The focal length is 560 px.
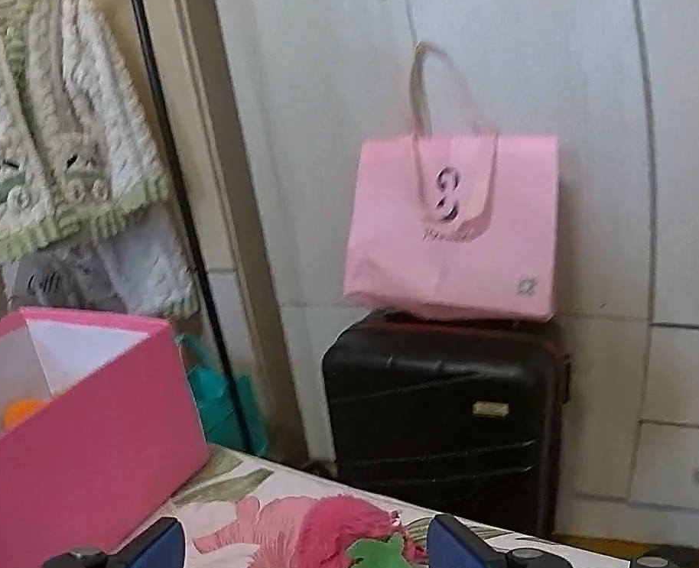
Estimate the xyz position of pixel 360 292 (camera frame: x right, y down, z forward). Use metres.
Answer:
(0.017, 0.013, 0.870)

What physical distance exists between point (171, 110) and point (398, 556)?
3.846 ft

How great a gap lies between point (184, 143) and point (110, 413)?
1.027 m

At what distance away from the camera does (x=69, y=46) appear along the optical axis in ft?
3.361

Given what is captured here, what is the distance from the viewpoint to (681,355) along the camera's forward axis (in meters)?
0.835

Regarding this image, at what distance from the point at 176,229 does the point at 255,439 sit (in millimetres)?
530

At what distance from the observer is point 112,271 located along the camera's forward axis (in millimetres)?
1261

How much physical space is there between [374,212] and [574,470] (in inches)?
24.01

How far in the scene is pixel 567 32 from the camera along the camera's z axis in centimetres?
75.1

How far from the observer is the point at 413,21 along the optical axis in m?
0.840

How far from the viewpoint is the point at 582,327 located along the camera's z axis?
2.946 feet

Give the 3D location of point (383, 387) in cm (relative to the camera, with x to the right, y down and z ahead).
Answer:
(5.0, 15.0, 81.9)

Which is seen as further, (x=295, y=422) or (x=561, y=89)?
(x=295, y=422)

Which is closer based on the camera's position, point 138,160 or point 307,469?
point 138,160

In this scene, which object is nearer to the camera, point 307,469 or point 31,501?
point 31,501

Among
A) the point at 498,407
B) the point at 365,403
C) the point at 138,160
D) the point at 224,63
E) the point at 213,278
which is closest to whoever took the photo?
the point at 498,407

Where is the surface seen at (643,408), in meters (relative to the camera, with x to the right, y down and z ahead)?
(0.520, 0.194, 0.892)

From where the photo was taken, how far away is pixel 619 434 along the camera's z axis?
3.044ft

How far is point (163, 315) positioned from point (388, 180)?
0.719m

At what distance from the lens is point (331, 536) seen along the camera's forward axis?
0.239 metres

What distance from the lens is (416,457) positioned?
82.2 centimetres

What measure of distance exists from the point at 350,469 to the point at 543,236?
0.470 m

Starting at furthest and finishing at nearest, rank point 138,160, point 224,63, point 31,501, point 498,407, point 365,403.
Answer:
point 224,63 → point 138,160 → point 365,403 → point 498,407 → point 31,501
